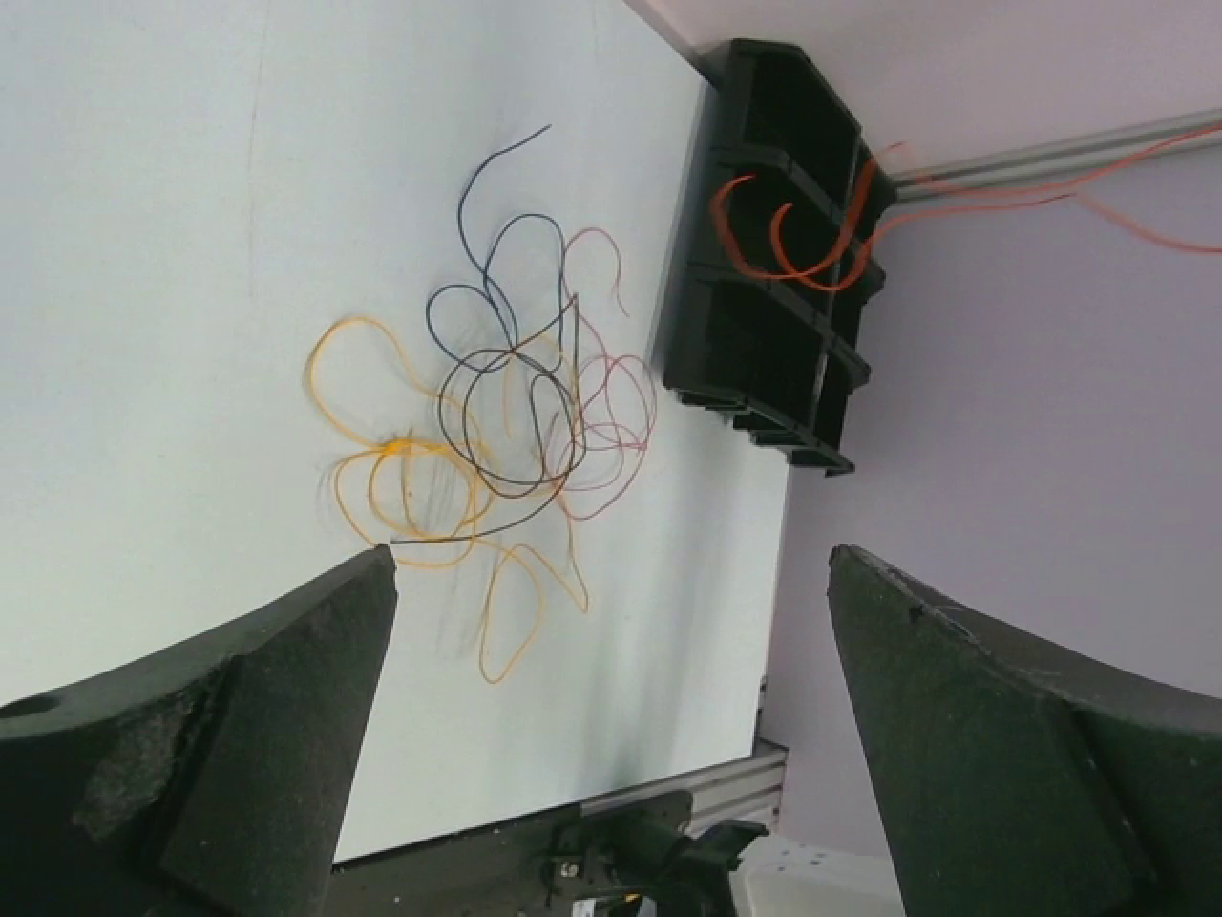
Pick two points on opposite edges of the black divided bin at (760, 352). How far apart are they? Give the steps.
Actual size ≈ 37.9 cm
Edge pixels: (750, 437), (816, 72)
Size in pixels = √((816 − 750)² + (437 − 72)²) = 371 px
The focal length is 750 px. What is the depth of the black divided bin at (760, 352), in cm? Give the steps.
Distance from the camera = focal length × actual size / size in pixels = 750 × 37.9 / 371 = 76.6 cm
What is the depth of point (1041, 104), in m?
0.765
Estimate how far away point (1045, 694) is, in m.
0.075
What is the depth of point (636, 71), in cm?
67.0
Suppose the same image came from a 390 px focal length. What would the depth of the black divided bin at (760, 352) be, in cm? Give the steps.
Distance from the camera = focal length × actual size / size in pixels = 390 × 37.9 / 371 = 39.8 cm
